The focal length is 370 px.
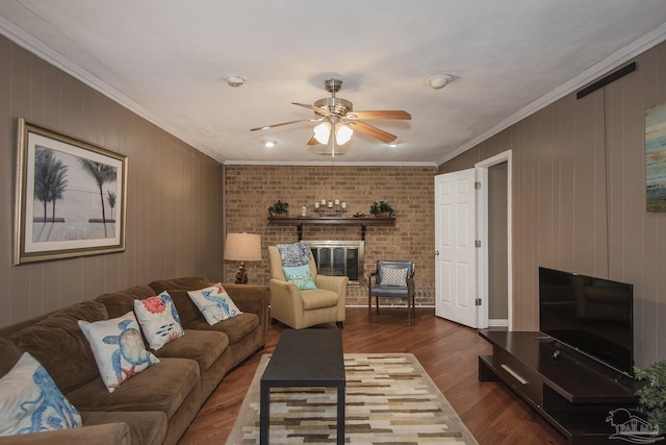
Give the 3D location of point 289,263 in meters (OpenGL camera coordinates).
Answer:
(-0.59, -0.55, -5.01)

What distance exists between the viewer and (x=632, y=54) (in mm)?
2311

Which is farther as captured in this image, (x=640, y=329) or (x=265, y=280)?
(x=265, y=280)

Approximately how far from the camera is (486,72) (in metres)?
2.68

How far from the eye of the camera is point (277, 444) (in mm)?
2225

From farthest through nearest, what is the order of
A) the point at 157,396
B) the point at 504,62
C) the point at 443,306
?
1. the point at 443,306
2. the point at 504,62
3. the point at 157,396

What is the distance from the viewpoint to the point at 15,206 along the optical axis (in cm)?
210

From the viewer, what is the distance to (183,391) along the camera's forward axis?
2.18 metres

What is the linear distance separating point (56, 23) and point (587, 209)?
3.63m

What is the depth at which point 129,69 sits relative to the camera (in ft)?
8.61

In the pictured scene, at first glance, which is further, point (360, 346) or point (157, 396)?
point (360, 346)

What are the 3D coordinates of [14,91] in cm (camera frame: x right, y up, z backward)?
(-180, 74, -208)

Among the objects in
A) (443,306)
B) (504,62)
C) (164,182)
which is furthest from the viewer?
(443,306)

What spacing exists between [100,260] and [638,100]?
3897mm

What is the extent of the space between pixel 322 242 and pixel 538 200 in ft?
11.6

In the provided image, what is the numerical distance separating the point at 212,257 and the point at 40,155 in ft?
11.3

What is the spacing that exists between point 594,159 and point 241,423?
3.08 meters

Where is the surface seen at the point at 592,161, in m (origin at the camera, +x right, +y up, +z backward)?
(1.89, 0.45, -2.69)

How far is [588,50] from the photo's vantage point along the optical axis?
2357 millimetres

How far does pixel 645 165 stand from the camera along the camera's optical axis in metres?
2.22

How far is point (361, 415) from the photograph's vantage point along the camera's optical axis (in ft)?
8.44

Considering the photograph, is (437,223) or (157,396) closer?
(157,396)

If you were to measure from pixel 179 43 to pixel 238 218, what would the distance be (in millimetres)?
4162
